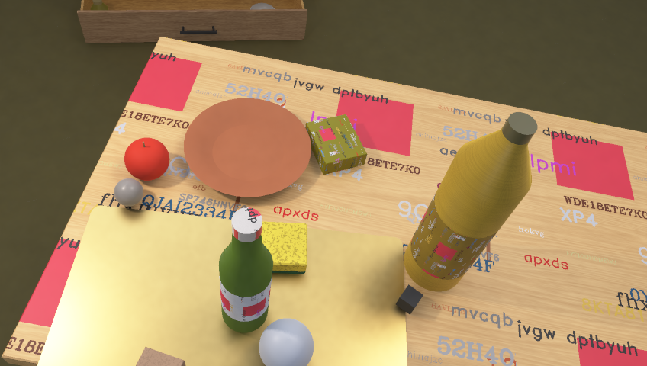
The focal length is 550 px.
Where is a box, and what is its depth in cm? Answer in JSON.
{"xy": [336, 144], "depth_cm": 86.8}
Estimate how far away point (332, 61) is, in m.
2.044
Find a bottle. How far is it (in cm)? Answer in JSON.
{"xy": [471, 204], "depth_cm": 60.3}
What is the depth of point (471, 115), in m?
0.984
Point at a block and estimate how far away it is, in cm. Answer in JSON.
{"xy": [409, 299], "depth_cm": 73.6}
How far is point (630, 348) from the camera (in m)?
0.763
